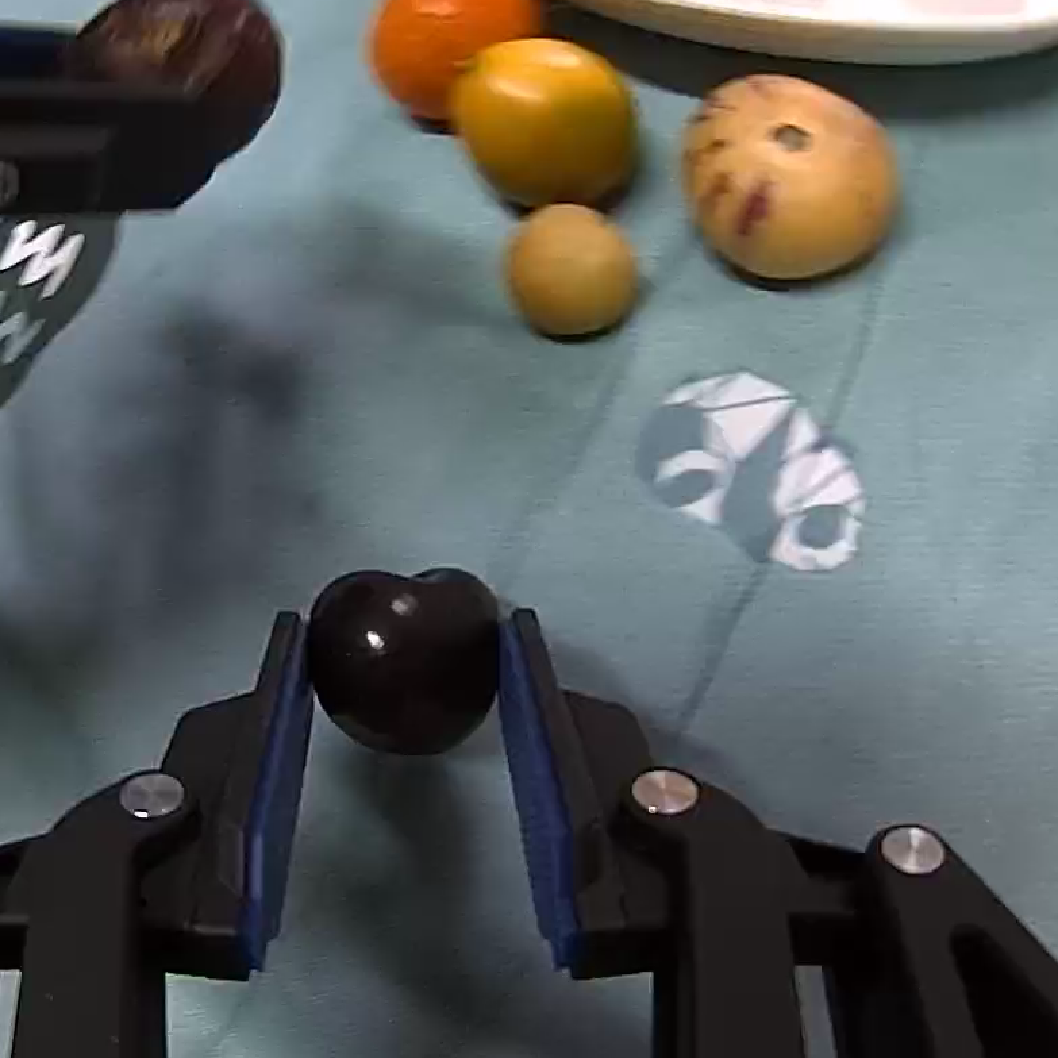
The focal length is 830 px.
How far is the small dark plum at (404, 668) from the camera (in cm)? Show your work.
True span ≈ 2.7 cm
Opposite edges: (404, 574), (404, 756)
Apparent span = 756 - 574 = 182 px
Depth = focal length · true span / apparent span = 830 · 2.7 / 182 = 12.3 cm
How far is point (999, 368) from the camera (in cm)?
13.8
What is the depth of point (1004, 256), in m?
0.146
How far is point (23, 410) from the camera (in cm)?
20.6
